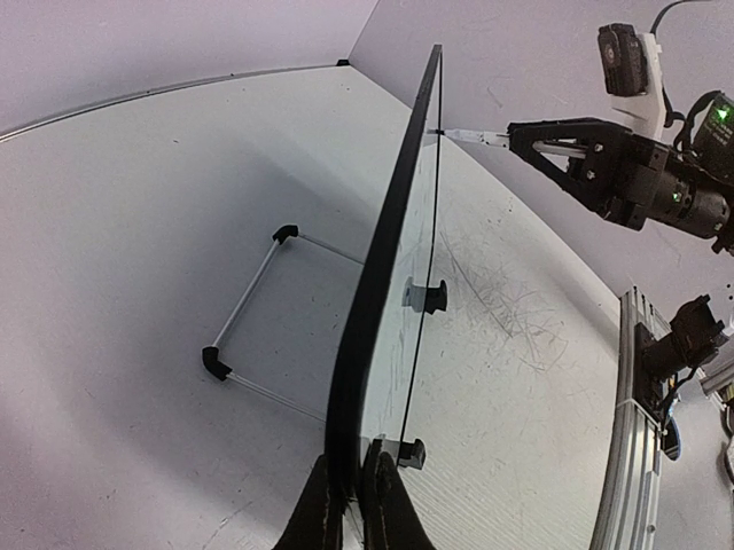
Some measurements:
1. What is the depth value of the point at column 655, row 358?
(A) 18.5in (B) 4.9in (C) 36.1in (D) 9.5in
A
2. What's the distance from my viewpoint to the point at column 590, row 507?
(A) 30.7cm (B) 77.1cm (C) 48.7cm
A
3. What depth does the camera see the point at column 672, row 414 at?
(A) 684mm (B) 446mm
B
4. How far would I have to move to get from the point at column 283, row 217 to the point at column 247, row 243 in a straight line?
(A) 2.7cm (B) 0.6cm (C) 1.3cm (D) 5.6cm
D
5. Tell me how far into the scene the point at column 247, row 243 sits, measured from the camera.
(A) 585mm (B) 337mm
B
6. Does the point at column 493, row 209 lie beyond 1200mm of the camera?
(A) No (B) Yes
A
